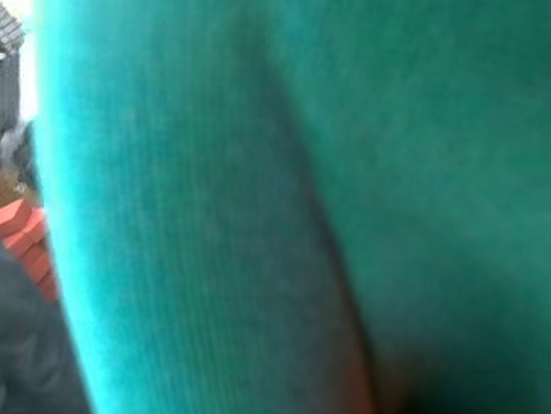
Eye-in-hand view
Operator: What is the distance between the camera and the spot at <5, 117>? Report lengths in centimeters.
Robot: 29.6 centimeters
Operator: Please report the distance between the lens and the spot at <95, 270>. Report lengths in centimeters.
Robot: 5.0 centimeters
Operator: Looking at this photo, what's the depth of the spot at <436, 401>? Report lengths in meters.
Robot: 0.062 meters
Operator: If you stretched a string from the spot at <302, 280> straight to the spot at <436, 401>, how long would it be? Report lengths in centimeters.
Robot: 2.2 centimeters
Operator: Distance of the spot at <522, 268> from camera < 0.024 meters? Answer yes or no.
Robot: No
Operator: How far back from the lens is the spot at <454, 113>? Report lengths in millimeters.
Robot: 54 millimeters
